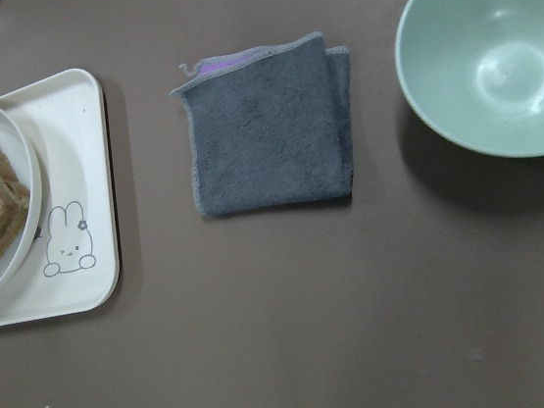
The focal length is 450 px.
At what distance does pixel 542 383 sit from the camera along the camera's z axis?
0.904 ft

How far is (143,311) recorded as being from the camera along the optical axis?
377 millimetres

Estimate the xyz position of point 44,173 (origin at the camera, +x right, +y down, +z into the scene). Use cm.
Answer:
(-21.7, -3.0, 43.0)

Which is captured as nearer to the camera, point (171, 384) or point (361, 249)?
point (361, 249)

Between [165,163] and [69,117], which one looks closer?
[165,163]

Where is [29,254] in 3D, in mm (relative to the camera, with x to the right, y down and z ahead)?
(-228, 47, 425)

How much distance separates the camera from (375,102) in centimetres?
33.0

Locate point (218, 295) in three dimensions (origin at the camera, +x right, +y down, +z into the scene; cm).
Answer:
(-4.2, 7.2, 35.5)

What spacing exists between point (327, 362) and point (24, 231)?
0.29 meters

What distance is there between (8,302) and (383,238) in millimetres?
352

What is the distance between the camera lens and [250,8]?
374mm

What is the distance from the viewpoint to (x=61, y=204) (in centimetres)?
41.9

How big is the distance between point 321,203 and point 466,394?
0.509 feet

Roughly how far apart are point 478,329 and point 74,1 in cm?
45.8

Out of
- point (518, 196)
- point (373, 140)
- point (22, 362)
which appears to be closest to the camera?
point (518, 196)

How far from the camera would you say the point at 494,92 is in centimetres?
29.4

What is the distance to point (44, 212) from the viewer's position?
0.42m

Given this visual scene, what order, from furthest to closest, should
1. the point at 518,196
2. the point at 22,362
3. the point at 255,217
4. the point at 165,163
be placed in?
the point at 22,362, the point at 165,163, the point at 255,217, the point at 518,196

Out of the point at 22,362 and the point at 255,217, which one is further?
the point at 22,362

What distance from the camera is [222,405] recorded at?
344 millimetres

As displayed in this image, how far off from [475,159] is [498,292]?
8.7 centimetres

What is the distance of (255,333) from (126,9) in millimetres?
316

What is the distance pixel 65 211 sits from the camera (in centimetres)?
41.6
